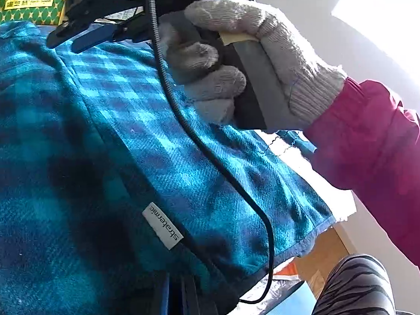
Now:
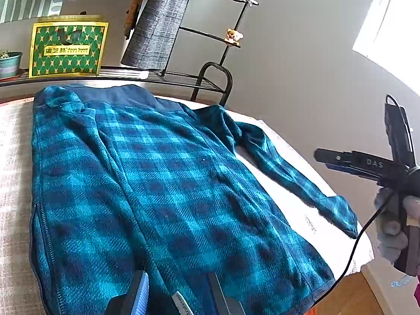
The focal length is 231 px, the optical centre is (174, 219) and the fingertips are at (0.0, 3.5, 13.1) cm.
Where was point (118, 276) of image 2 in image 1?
[65, 190]
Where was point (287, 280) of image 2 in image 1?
[285, 212]
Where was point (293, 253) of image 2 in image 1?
[287, 183]
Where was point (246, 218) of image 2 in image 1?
[229, 140]
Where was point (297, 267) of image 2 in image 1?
[294, 198]
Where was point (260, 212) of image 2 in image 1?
[244, 136]
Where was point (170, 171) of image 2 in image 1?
[136, 92]
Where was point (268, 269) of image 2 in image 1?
[262, 197]
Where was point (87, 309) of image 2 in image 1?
[13, 233]
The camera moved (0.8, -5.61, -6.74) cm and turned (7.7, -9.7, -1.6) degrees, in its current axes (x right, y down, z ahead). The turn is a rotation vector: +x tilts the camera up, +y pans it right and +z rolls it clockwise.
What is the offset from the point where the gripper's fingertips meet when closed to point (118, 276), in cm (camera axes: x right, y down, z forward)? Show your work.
Match in image 1: (65, 190)
Lens distortion: too large to triangulate
Depth by eye ≈ 21.7 cm
Right of the camera ≈ -5.5 cm
Down from the camera ≈ 5.6 cm
Offset = (right, down, depth) - fingertips = (-5.5, 5.6, 21.7) - (0.0, 3.5, 13.1) = (-5.5, 2.1, 8.6) cm
Between the fingers? no
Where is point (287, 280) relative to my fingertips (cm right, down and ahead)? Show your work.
Match in image 1: (285, 212)
Lens distortion: too large to triangulate
Depth by eye ≈ 27.6 cm
Right of the camera ≈ 15.2 cm
Down from the camera ≈ 8.2 cm
Offset = (right, down, depth) - fingertips = (15.2, 8.2, 27.6) - (0.0, 3.5, 13.1) = (15.2, 4.7, 14.5) cm
Between the fingers? no
